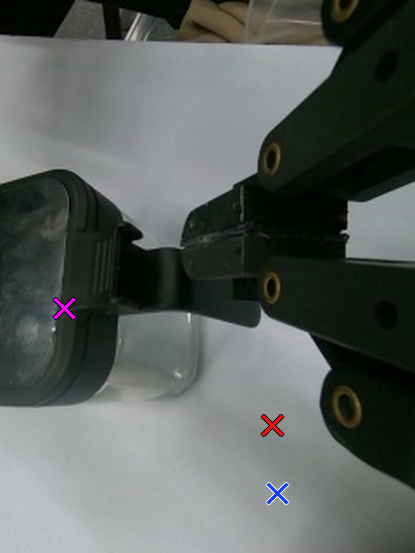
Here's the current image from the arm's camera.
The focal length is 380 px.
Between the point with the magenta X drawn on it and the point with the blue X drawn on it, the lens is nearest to the point with the magenta X drawn on it.
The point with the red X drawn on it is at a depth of sixteen centimetres.
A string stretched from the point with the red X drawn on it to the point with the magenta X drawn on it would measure ten centimetres.
